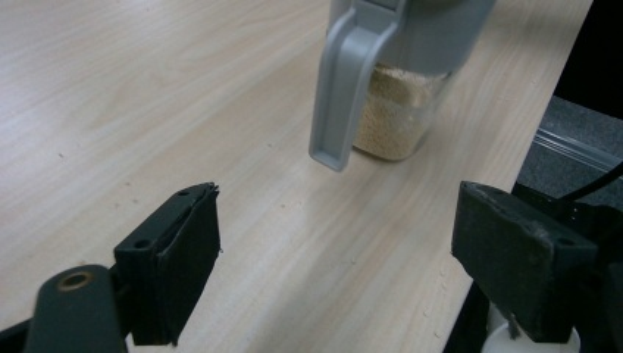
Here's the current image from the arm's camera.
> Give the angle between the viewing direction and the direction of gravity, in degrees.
36 deg
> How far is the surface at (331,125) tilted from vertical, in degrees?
4 deg
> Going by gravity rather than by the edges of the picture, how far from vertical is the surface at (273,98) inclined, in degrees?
90 deg
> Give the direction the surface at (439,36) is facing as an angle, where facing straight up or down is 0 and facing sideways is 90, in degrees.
86 deg
